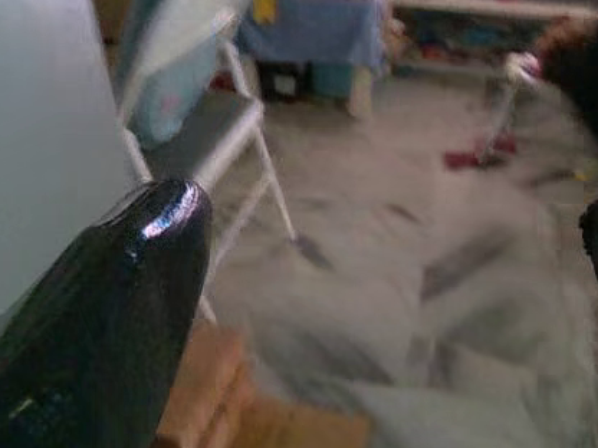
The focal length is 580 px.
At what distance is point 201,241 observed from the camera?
10.1 cm

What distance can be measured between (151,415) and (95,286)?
0.073ft

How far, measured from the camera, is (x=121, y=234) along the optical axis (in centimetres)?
7.9

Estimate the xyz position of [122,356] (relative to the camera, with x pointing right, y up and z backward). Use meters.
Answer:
(-0.021, -0.016, -0.073)

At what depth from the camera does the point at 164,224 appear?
0.09 meters

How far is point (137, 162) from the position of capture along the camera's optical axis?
0.90 meters

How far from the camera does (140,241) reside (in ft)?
0.26

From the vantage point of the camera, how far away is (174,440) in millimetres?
810

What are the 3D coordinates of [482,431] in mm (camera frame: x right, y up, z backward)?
(308, -347, -984)

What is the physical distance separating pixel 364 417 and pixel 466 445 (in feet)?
0.57

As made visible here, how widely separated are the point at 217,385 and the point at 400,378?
14.16 inches

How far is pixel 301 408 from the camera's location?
1029 millimetres

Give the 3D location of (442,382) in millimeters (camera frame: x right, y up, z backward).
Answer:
(260, -287, -1065)

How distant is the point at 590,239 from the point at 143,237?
7.5 cm

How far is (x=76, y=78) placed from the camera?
0.60 meters

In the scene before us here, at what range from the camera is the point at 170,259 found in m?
0.08

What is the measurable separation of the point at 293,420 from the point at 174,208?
976 mm
